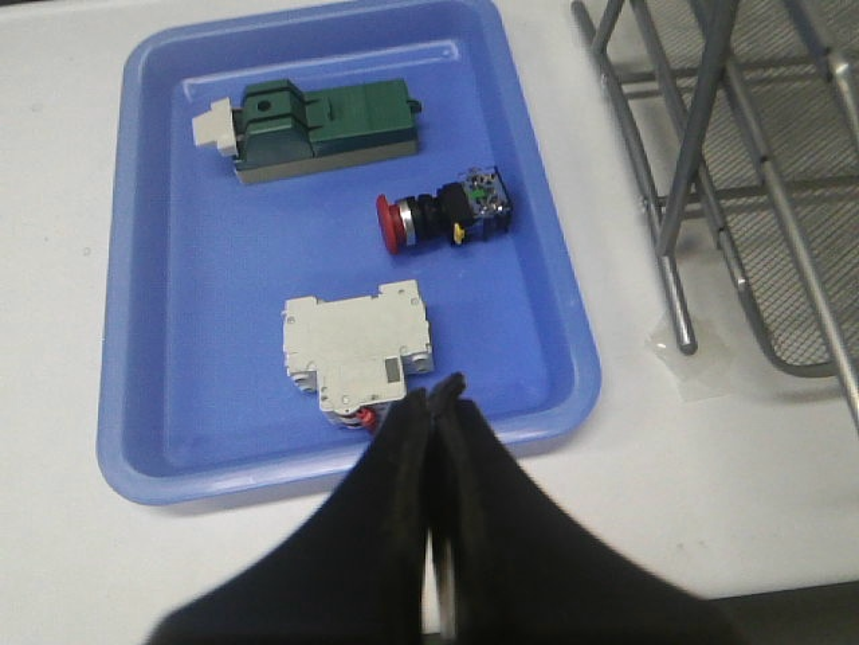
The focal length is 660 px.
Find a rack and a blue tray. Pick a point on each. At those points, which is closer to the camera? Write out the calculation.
Rack: pixel (768, 194), depth ≈ 27.2 cm
Blue tray: pixel (204, 417), depth ≈ 36.5 cm
Compare the depths: 27.2 < 36.5
Closer: rack
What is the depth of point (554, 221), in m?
0.376
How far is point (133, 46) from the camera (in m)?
0.492
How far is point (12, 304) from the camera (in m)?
0.407
